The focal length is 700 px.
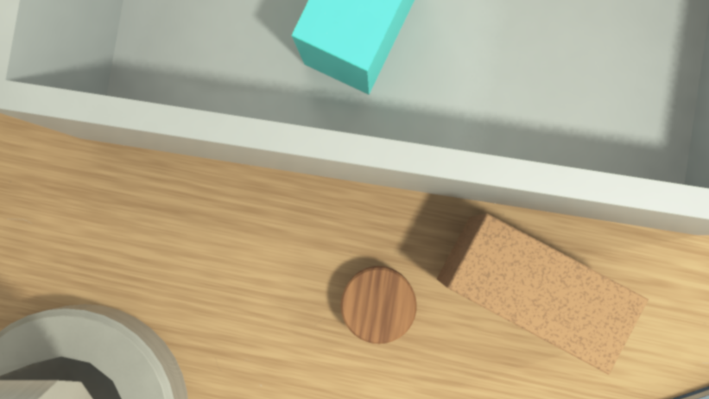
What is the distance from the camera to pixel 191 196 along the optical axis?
449 millimetres

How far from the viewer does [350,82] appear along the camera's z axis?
43.3 cm

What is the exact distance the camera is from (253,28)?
0.450 m

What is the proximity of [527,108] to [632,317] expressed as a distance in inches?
5.79

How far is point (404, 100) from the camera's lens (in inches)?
17.50

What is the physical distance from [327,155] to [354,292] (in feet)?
0.389

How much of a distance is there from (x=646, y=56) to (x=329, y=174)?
21.4cm

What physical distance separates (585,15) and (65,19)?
312 millimetres

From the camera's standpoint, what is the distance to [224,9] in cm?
45.1

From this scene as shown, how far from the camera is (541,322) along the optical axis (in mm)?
366

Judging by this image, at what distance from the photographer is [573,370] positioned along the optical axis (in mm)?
435

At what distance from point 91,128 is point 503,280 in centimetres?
23.0

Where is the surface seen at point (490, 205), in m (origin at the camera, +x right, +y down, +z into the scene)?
(0.087, 0.004, 0.442)

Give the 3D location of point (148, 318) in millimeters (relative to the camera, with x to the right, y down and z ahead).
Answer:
(-133, 76, 446)

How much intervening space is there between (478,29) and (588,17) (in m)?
0.070

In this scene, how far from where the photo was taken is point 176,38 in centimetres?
45.2

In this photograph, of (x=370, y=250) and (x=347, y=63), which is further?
(x=370, y=250)

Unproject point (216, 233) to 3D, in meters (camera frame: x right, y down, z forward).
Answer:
(-0.089, 0.022, 0.448)

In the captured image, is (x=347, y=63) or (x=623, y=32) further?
(x=623, y=32)

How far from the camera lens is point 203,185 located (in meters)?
0.449
